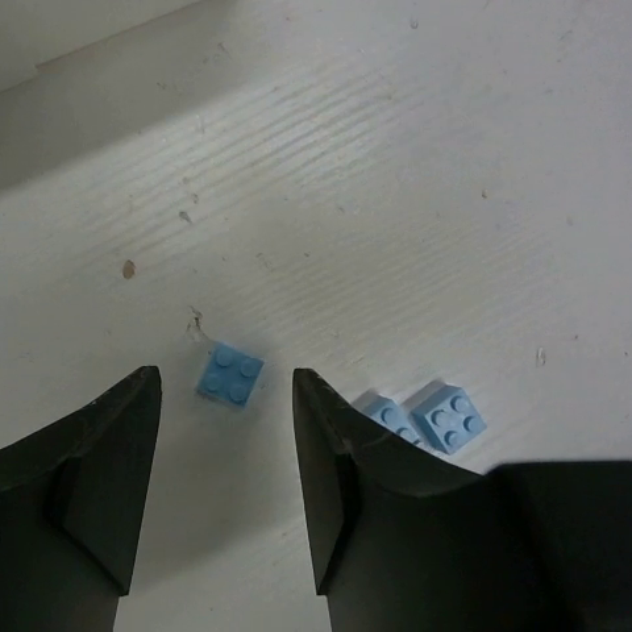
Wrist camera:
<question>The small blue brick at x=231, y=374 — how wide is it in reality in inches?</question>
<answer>0.6 in</answer>
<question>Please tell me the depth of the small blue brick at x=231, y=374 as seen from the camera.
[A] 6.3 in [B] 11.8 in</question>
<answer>A</answer>
